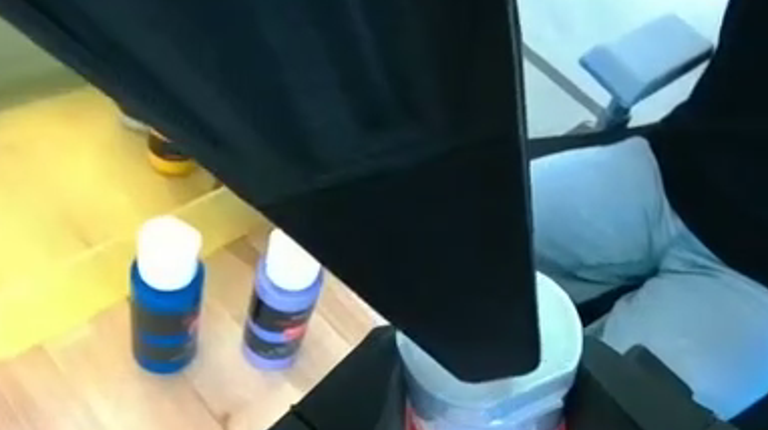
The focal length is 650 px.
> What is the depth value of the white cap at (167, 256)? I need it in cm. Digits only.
29.0
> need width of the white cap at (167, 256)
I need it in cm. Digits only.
2.7
